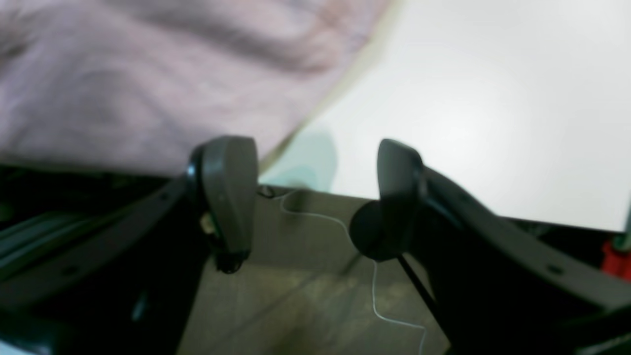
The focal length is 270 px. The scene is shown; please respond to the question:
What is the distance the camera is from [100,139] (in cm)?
13.4

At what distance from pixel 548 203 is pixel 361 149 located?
110 millimetres

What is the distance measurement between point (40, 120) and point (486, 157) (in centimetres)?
22.6

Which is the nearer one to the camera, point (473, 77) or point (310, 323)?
point (473, 77)

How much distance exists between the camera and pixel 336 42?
0.12 metres

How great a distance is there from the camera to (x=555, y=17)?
129 millimetres

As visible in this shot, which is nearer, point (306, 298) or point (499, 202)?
point (499, 202)

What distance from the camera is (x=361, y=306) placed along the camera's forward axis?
99.0 centimetres

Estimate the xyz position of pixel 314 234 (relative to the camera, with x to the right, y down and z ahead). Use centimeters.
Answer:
(-0.7, 19.4, 92.2)

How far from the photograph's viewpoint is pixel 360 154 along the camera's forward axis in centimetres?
14.1

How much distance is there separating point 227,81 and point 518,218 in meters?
0.17

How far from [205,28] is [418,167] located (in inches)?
4.42

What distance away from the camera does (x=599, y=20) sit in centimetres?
12.9

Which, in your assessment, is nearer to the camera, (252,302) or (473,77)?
(473,77)

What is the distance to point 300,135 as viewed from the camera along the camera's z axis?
5.46 inches

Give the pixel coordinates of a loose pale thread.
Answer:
[344, 226]

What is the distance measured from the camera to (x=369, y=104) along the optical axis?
5.35 inches

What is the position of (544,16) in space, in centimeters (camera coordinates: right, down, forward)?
(11.0, -7.8, 12.8)
